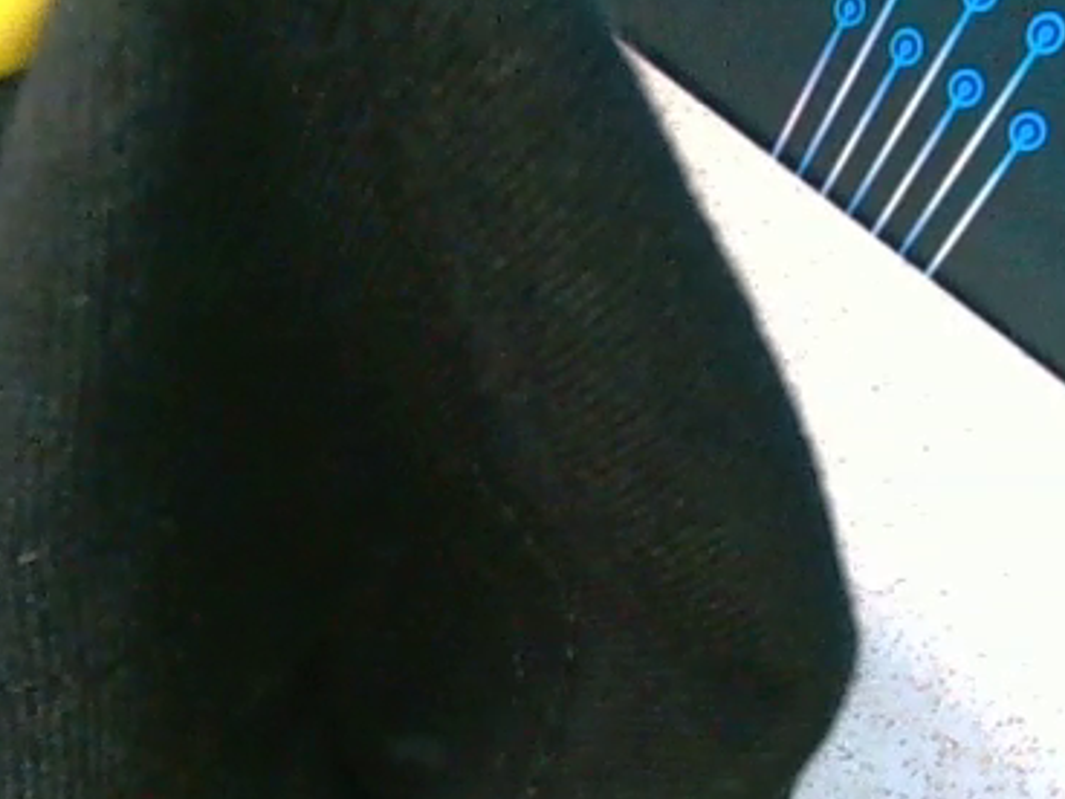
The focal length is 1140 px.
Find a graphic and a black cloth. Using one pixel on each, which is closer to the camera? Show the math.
Graphic: at (962, 99), depth ≈ 54.0 cm
Black cloth: at (435, 377), depth ≈ 6.8 cm
Depths: 6.8 < 54.0
Answer: black cloth
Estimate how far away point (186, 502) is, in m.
0.07
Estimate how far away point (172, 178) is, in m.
0.06
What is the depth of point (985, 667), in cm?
44.4
